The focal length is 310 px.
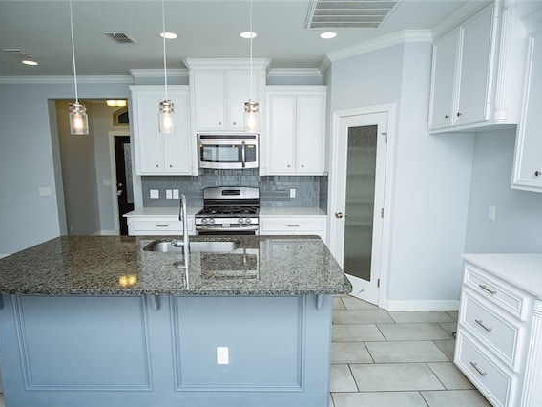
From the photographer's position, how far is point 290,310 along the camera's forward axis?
5.93 feet

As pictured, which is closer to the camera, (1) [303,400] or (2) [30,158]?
(1) [303,400]

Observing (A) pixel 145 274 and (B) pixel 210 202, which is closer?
(A) pixel 145 274

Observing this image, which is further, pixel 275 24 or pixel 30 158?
pixel 30 158

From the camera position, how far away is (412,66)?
113 inches

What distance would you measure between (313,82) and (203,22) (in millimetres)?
1872

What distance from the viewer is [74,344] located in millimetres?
1837

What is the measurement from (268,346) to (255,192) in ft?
8.63

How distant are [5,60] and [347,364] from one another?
477 cm

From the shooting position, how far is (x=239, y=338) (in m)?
1.84

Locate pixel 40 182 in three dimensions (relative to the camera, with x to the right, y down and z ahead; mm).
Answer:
(-3357, -299, 4502)

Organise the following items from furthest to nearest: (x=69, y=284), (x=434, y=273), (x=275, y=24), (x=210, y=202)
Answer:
(x=210, y=202), (x=434, y=273), (x=275, y=24), (x=69, y=284)

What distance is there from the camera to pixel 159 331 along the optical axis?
1.82 meters

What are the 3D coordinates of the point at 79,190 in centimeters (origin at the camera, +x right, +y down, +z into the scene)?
(-340, -23, 550)

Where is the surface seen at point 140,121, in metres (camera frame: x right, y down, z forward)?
(-1.61, -1.01, 3.83)

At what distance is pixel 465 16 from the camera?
2326 millimetres

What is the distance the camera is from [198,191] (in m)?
4.32

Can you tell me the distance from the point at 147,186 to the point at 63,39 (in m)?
1.92

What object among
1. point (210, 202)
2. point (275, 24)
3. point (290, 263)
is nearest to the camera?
point (290, 263)

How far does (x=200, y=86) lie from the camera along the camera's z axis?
368 cm

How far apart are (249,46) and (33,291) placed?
2.80 m

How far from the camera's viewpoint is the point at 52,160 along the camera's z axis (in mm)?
4457

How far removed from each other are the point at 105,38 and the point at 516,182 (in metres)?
3.56
